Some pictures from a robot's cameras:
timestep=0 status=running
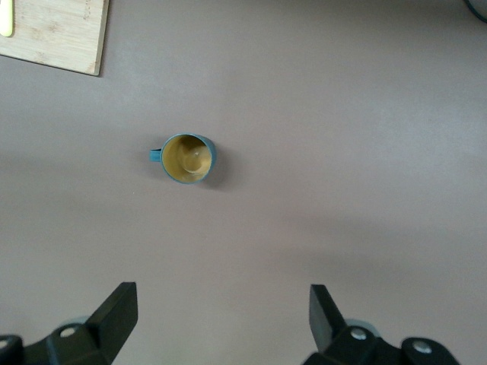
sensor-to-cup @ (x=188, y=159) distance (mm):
556
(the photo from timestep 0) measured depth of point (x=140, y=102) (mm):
545
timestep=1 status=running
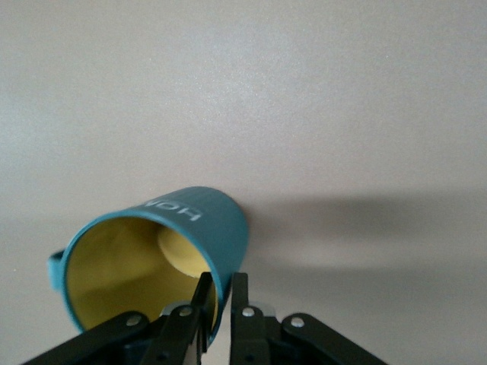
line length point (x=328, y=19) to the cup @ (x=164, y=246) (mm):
205
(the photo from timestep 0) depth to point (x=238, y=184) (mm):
566
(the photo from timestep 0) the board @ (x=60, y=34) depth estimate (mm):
515
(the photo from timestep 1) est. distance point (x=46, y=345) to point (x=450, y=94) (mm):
401
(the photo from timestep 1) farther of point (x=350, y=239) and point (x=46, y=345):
point (x=46, y=345)
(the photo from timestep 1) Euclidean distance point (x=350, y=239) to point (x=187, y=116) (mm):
153
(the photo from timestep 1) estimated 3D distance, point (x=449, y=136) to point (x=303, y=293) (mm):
151
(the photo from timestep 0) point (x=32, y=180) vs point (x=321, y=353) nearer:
point (x=321, y=353)
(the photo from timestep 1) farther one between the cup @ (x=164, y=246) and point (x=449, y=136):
cup @ (x=164, y=246)
